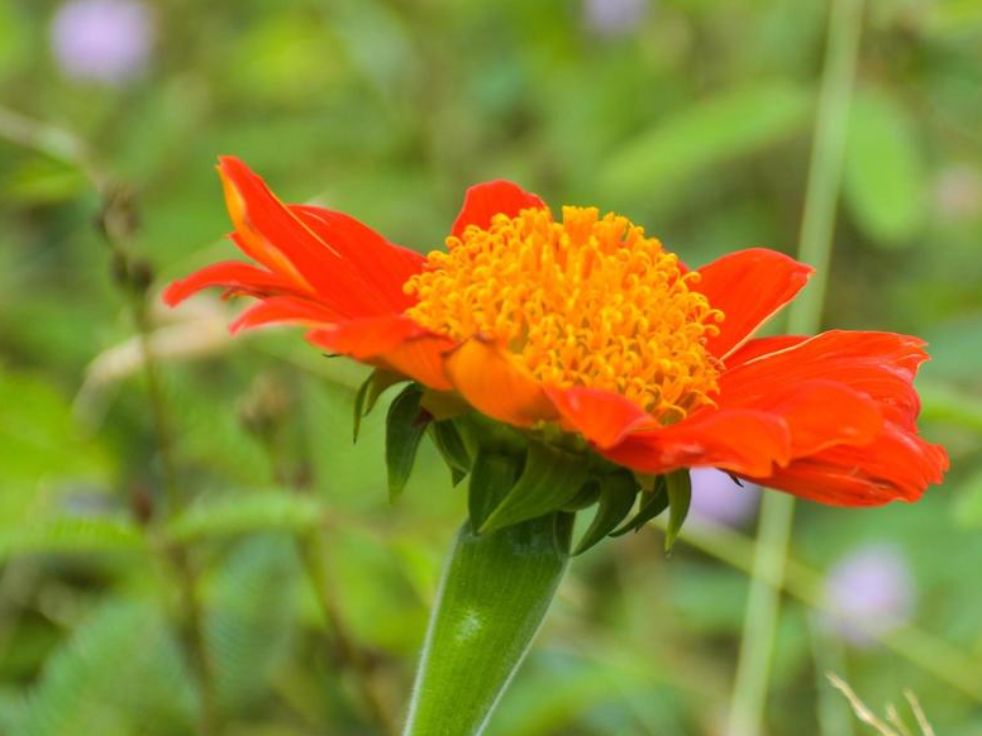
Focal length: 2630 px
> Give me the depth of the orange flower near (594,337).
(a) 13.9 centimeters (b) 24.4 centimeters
(b) 24.4 centimeters
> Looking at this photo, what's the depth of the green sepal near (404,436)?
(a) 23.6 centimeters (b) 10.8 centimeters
(a) 23.6 centimeters
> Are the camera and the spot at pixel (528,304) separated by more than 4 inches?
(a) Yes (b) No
(a) Yes
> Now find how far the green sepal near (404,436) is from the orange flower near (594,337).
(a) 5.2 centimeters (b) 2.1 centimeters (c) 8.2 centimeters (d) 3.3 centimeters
(b) 2.1 centimeters
